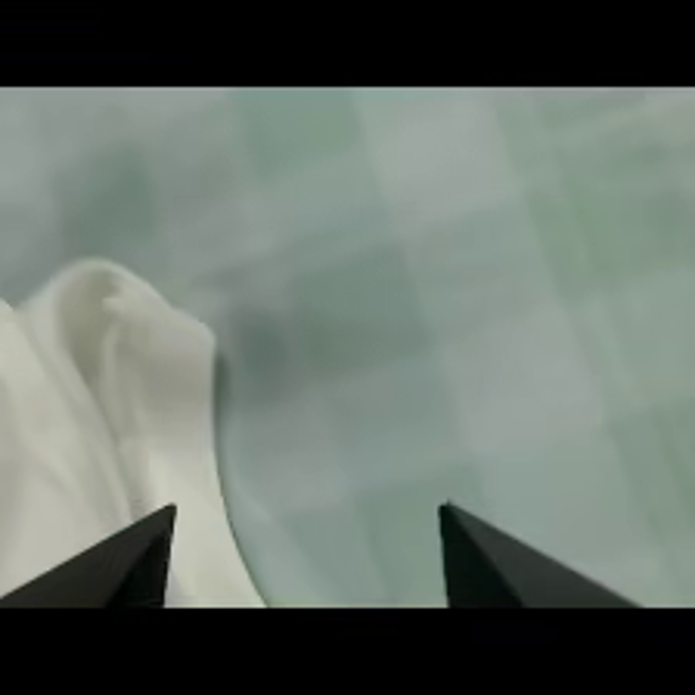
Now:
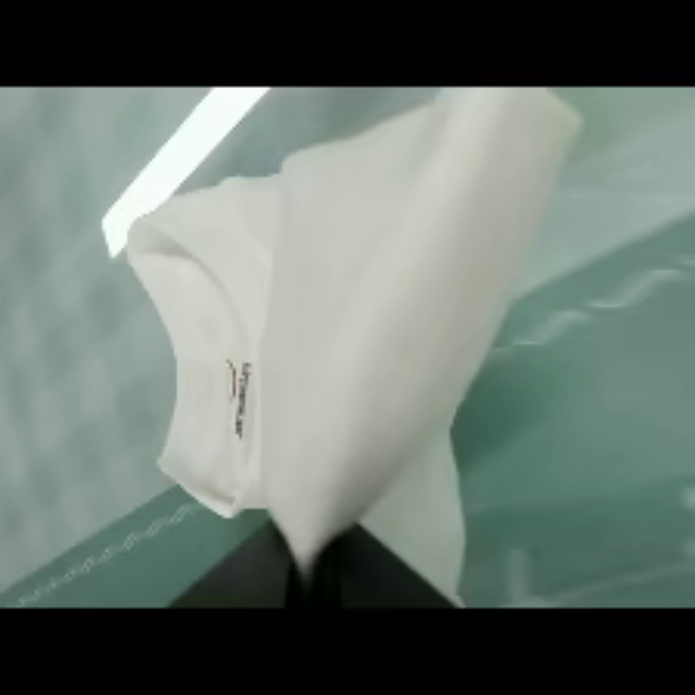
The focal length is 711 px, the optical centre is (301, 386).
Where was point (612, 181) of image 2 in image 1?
out of view
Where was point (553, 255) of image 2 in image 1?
out of view
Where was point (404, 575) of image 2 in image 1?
on the gripper
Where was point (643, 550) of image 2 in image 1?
out of view
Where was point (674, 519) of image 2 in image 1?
out of view
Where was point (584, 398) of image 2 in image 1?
out of view
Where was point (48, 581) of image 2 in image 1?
out of view
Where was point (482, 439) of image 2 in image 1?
out of view
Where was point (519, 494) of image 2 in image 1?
out of view
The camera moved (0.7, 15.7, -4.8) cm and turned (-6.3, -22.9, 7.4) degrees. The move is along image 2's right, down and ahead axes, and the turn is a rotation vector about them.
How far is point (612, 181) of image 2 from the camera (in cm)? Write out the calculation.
In image 1: out of view, so can't triangulate
Estimated depth ~ 26.7 cm
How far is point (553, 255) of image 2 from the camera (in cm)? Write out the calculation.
In image 1: out of view, so can't triangulate
Estimated depth ~ 28.7 cm
